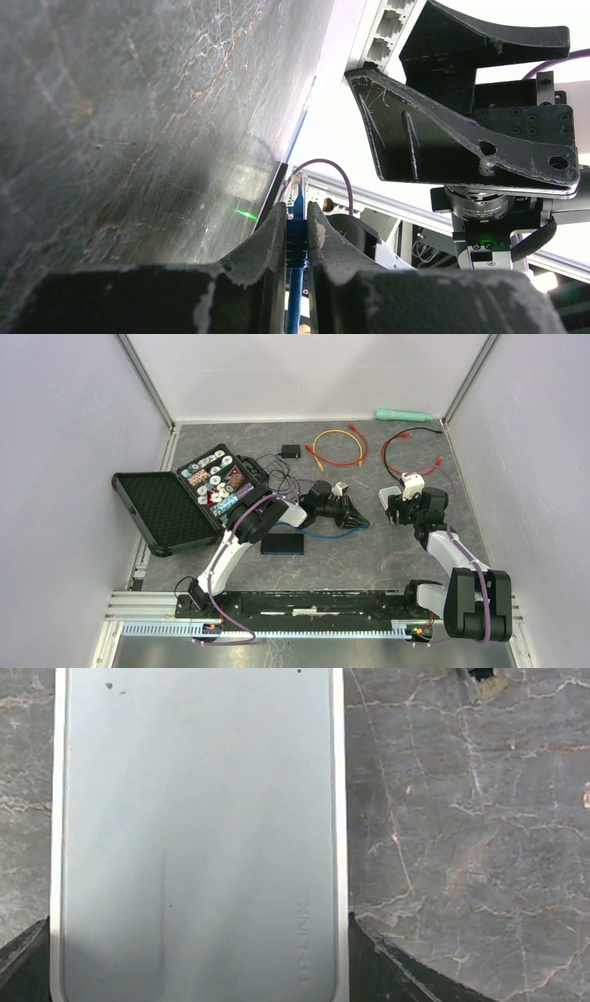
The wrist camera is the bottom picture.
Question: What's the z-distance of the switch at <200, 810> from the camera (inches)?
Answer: 5.3

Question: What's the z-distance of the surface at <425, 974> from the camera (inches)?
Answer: 4.3

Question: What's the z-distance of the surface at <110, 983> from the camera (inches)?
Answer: 5.0

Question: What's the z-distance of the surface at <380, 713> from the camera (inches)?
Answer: 8.2

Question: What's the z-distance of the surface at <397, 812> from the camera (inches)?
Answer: 8.1

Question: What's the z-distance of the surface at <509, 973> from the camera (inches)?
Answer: 8.2

